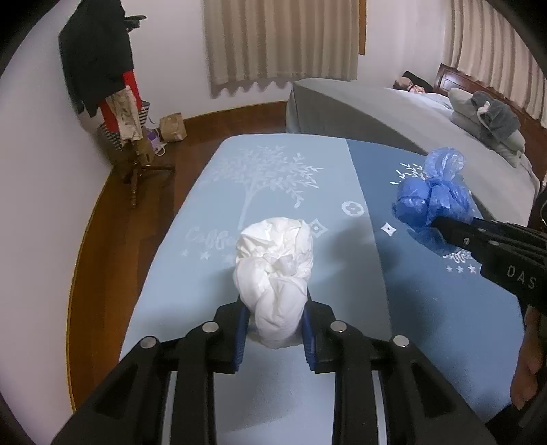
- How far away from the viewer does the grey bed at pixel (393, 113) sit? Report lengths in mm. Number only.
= 790
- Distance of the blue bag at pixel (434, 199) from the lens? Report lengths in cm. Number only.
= 12.2
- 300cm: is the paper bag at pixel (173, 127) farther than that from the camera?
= no
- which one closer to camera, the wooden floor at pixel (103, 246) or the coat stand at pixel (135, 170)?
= wooden floor
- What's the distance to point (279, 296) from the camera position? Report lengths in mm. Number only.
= 90
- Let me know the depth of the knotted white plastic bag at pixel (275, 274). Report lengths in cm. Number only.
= 9.9
